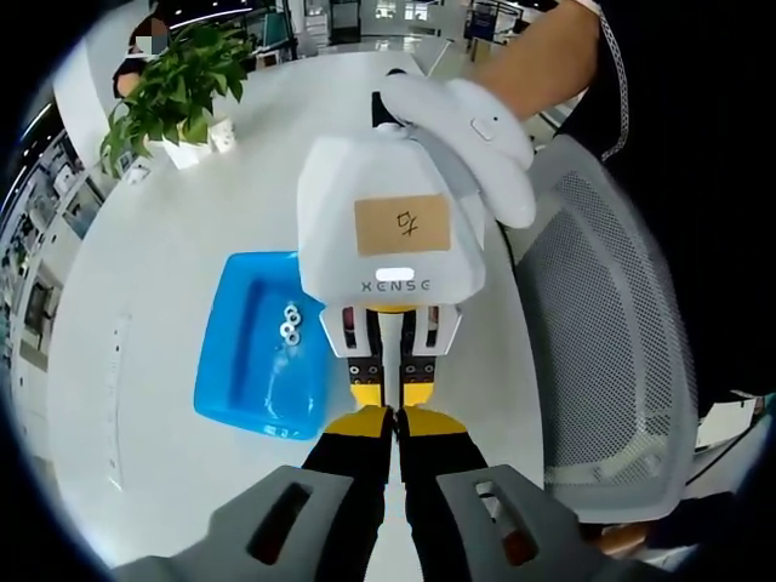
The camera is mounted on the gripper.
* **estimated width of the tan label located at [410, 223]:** 14mm
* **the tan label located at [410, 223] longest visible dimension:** 24mm
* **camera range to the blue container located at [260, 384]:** 221mm
